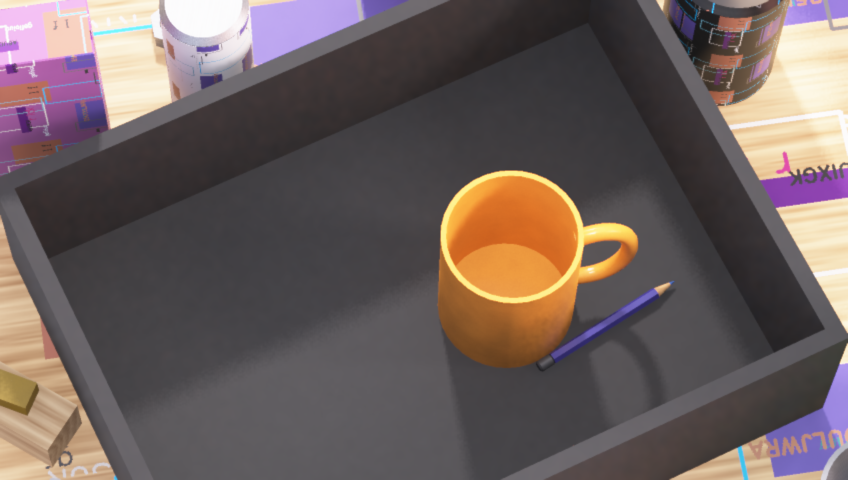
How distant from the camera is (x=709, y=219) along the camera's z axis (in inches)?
75.93

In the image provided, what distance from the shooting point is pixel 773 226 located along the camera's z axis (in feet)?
5.98

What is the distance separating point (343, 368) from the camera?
75.22 inches

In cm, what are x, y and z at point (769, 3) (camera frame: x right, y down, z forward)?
(20.3, -13.9, 186.4)

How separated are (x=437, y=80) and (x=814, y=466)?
0.33 meters

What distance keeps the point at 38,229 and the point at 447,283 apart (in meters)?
0.25

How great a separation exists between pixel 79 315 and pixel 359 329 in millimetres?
170

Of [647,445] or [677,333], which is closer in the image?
[647,445]

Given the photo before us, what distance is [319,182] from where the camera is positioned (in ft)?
6.42

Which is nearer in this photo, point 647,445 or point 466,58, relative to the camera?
point 647,445

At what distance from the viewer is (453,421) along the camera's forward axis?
1899 millimetres

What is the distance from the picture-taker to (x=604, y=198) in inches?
76.99

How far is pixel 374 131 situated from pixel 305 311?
127 mm

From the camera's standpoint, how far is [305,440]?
1893mm

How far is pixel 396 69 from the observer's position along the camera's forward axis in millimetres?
1928

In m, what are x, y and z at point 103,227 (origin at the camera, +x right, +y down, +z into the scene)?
(-0.195, -0.008, 1.932)
